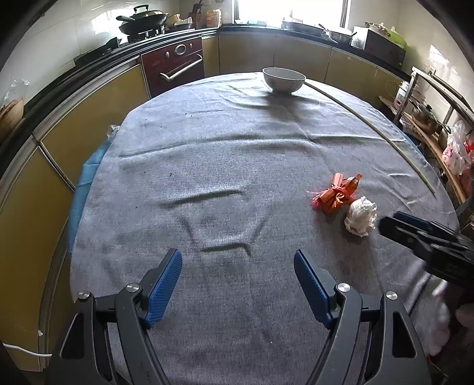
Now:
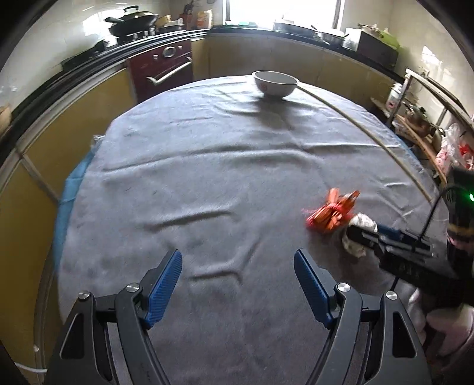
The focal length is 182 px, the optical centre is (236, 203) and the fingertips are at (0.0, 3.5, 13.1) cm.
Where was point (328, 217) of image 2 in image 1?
[333, 198]
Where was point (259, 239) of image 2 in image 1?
[268, 216]
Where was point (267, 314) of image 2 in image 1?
[274, 287]
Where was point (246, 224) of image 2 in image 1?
[255, 202]
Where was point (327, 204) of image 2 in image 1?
[332, 186]
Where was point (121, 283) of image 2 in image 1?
[133, 258]
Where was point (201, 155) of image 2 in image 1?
[213, 143]
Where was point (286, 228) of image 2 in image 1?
[293, 206]
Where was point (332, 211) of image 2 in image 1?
[336, 192]
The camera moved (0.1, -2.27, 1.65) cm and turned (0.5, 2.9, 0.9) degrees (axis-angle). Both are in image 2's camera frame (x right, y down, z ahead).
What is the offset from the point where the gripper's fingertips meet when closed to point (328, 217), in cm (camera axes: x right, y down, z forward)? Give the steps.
Match in image 1: (333, 198)
Lens distortion: too large to triangulate
Estimated depth ≈ 19.0 cm
Right of the camera ≈ 10.6 cm
Down from the camera ≈ 1.6 cm
From the fingertips = (right, down, depth) - fingertips = (10.6, 1.6, 19.0) - (0.0, 3.5, 13.1) = (10.6, -1.9, 5.9) cm
If I closed now, would that point be between the fingertips? no
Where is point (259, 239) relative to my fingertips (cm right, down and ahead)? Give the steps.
Match in image 1: (268, 216)
Lens distortion: small
Without the rotation = (268, 216) rotated by (-0.5, -2.9, -0.9) degrees = (259, 217)
Parallax in y = 217 - 239 = -22 px
Pixels from centre = 217 - 203 = 14 px
Depth = (focal length × move down - pixels from centre × move ahead) / parallax = (182 × (-2.27) - 14 × 1.65) / (-22) = (-413.14 - 23.1) / (-22) = -436.24 / (-22) = 19.8 cm
Right of the camera = (x - centre x) × depth / focal length = (259 - 236) × 19.8 / 182 = 2.5 cm
Down from the camera = (y - centre y) × depth / focal length = (239 - 203) × 19.8 / 182 = 3.9 cm
From the fingertips = (right, down, depth) - fingertips = (2.5, 3.9, 19.8) - (0.0, 3.5, 13.1) = (2.5, 0.4, 6.7) cm
If I closed now, would that point be between the fingertips? no
